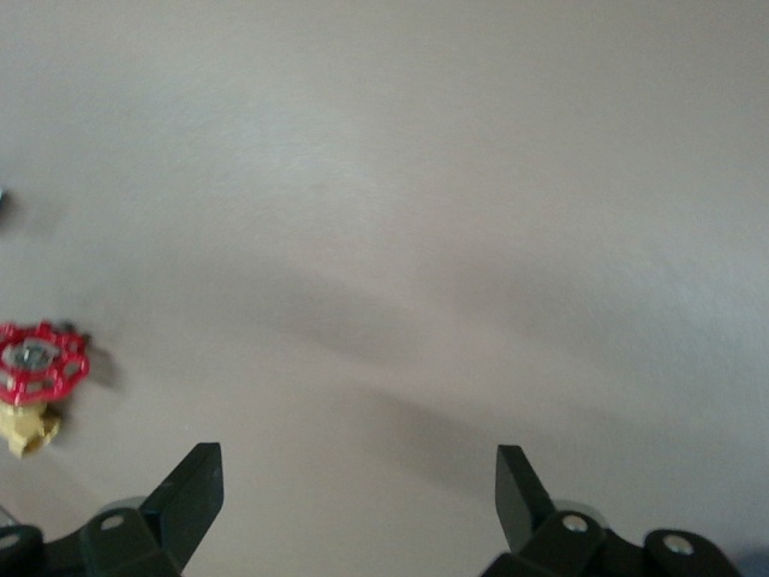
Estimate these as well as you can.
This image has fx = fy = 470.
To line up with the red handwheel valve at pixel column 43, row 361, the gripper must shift left.
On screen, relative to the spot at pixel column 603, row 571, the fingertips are higher.
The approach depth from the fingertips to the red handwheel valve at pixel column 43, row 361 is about 7.9 cm.
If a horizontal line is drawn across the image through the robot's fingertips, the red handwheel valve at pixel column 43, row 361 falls above it.
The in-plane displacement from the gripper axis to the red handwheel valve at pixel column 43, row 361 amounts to 17.0 cm to the left and 2.0 cm up.
